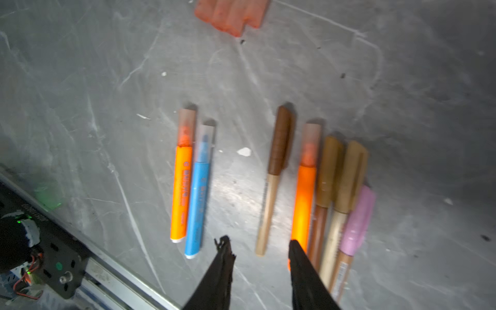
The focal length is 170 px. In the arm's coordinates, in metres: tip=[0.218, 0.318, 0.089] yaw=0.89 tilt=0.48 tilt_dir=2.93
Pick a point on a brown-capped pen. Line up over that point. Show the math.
Brown-capped pen: at (273, 174)
Where the gripper would land: (273, 205)
Error right in the picture ≈ -0.001 m
Error up in the picture ≈ 0.028 m
Picture right, in the arm's axes = (cos(yaw), sin(yaw)) = (cos(0.89), sin(0.89)) = (0.629, 0.777)
Picture up, in the arm's axes = (-sin(yaw), cos(yaw)) = (-0.777, 0.629)
Move = error right × picture right + error up × picture up = -0.001 × (0.629, 0.777) + 0.028 × (-0.777, 0.629) = (-0.022, 0.017) m
Goal = tip + move = (0.218, 0.318) + (-0.022, 0.017) = (0.196, 0.335) m
Distance to move = √((-0.022)² + 0.017²) = 0.028 m
Already lined up (within 0.02 m)? 0.028 ≥ 0.02, so no
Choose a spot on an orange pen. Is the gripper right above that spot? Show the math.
Orange pen: at (181, 193)
Where the gripper would land: (273, 205)
Error right in the picture ≈ -0.095 m
Error up in the picture ≈ 0.005 m
Picture right, in the arm's axes = (cos(yaw), sin(yaw)) = (cos(0.89), sin(0.89)) = (0.629, 0.777)
Picture up, in the arm's axes = (-sin(yaw), cos(yaw)) = (-0.777, 0.629)
Move = error right × picture right + error up × picture up = -0.095 × (0.629, 0.777) + 0.005 × (-0.777, 0.629) = (-0.064, -0.071) m
Goal = tip + move = (0.218, 0.318) + (-0.064, -0.071) = (0.154, 0.247) m
Distance to move = √((-0.064)² + (-0.071)²) = 0.096 m
Lined up (within 0.02 m)? 0.096 ≥ 0.02, so no
